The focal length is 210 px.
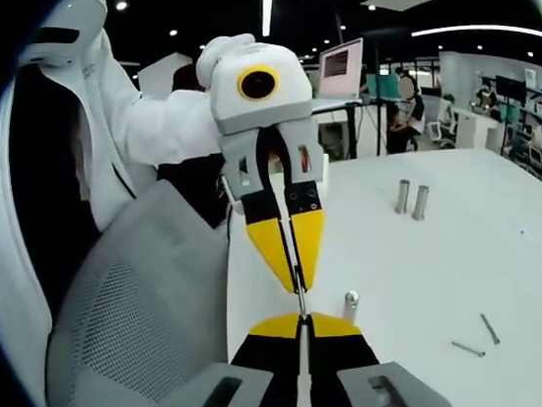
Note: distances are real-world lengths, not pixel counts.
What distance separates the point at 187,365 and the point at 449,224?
1.539ft

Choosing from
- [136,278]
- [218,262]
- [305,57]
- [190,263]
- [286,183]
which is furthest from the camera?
[305,57]

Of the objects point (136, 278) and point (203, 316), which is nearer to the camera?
point (136, 278)

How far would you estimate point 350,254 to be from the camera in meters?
0.29

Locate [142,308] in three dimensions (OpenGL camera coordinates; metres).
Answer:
(-0.150, -0.113, -0.182)

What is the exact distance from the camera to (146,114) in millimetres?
271

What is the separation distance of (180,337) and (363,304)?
227 mm

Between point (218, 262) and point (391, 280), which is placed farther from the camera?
point (218, 262)

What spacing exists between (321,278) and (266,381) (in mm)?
234

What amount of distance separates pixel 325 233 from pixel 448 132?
3.39 metres

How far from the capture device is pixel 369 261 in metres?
0.27

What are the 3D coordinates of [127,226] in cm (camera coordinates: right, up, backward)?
(-18.4, -2.4, -22.0)

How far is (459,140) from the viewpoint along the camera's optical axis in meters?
2.07

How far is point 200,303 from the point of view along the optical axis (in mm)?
255

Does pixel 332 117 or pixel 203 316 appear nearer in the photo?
pixel 203 316

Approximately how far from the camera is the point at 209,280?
29.2cm

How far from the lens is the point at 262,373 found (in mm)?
50

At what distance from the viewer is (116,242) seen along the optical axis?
197 millimetres

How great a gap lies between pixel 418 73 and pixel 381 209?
590.5cm

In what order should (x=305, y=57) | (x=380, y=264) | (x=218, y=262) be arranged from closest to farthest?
(x=380, y=264) < (x=218, y=262) < (x=305, y=57)

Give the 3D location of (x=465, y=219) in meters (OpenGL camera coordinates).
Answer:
(0.375, -0.021, -0.275)

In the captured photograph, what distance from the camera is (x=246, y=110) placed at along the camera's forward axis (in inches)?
5.60

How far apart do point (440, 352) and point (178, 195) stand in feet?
1.39
